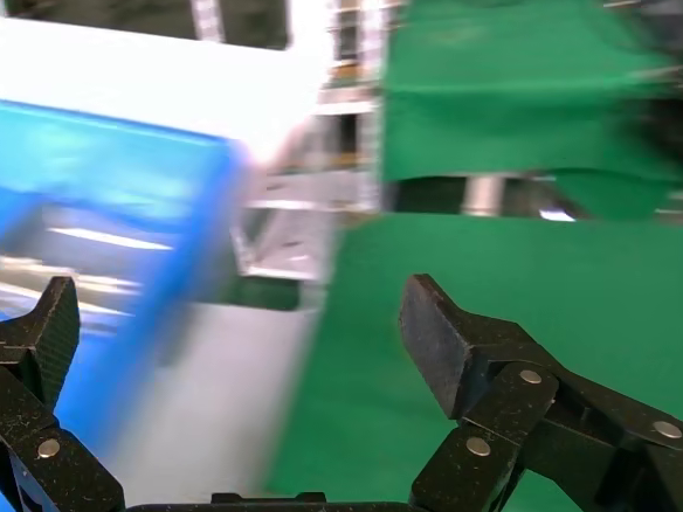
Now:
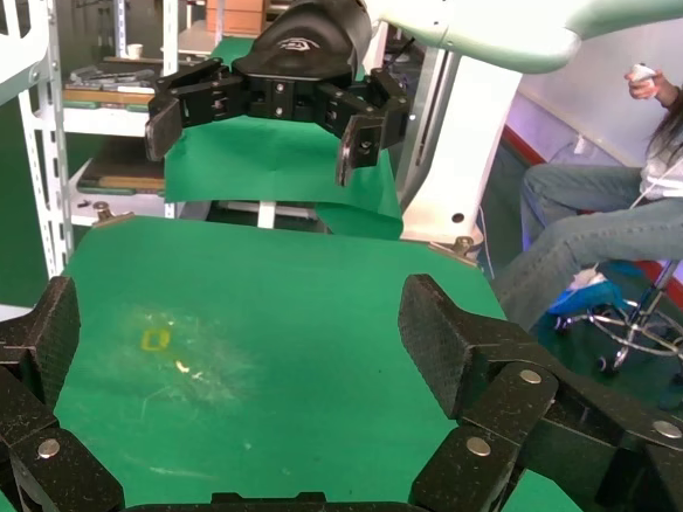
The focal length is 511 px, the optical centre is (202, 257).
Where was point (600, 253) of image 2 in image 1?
out of view
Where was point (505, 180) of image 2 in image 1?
out of view
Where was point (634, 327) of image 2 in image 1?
out of view
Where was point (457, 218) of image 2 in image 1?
out of view
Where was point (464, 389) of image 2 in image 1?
on the gripper
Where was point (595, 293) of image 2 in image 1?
out of view
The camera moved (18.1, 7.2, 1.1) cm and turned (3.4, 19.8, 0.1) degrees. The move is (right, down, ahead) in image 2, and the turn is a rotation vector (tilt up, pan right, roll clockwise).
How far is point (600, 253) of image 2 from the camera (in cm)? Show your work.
In image 1: out of view, so can't triangulate
Estimated depth ≈ 149.9 cm
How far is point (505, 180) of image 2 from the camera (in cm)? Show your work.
In image 1: out of view, so can't triangulate
Estimated depth ≈ 307.8 cm
